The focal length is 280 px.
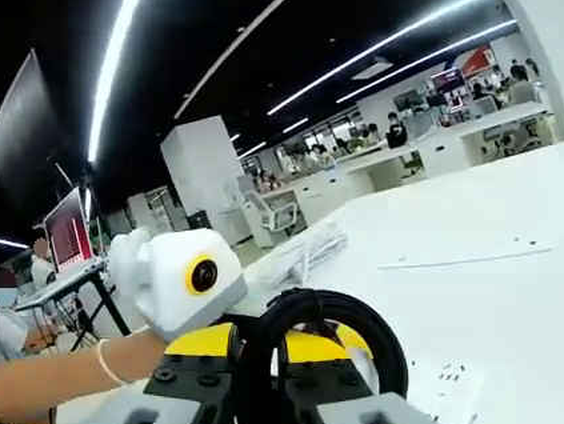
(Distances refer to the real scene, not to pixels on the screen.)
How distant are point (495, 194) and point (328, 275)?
1.373ft

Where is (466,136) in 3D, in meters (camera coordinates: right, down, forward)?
(1.514, -0.598, 1.875)

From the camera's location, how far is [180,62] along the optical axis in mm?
3027

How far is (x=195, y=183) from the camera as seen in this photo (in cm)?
440.2

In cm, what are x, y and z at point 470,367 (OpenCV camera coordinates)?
(14.5, 11.7, 15.3)

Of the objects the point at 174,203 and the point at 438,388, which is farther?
the point at 174,203

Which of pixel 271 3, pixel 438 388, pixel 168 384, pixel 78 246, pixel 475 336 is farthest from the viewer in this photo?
pixel 271 3

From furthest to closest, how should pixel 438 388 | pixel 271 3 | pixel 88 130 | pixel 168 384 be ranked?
pixel 88 130 > pixel 271 3 > pixel 438 388 > pixel 168 384

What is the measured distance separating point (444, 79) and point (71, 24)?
541.3cm

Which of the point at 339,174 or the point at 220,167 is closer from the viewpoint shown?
the point at 339,174

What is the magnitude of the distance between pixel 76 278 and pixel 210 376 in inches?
31.93

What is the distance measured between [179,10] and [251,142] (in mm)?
3208

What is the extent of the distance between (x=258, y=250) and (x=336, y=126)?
2843 millimetres

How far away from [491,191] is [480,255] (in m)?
0.29

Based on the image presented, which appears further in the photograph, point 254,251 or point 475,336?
point 254,251

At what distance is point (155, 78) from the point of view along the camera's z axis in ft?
10.21

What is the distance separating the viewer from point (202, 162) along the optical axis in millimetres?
4516

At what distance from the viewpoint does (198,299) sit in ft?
0.59

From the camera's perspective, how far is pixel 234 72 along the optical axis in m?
3.99

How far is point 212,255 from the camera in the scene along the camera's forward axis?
0.621 ft

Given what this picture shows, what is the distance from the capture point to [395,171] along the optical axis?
298.5 centimetres

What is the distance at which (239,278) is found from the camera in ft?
0.68

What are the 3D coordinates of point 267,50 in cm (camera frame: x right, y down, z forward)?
(-17.7, -240.5, 367.7)
